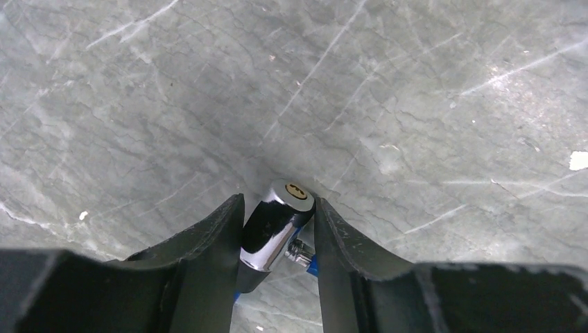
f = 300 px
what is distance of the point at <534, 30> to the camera 12.2 centimetres
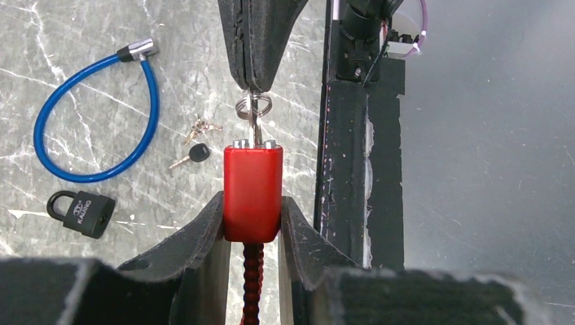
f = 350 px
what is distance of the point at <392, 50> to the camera 59.1 centimetres
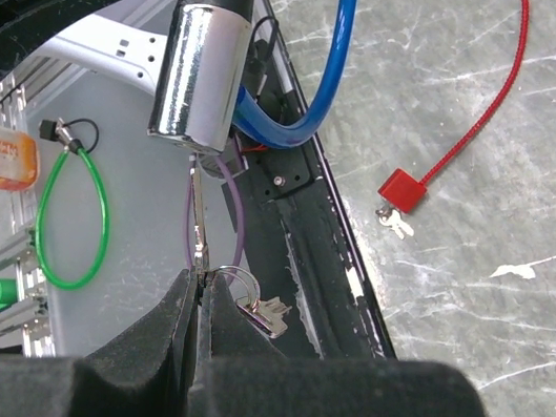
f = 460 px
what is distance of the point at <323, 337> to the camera 48.2 centimetres
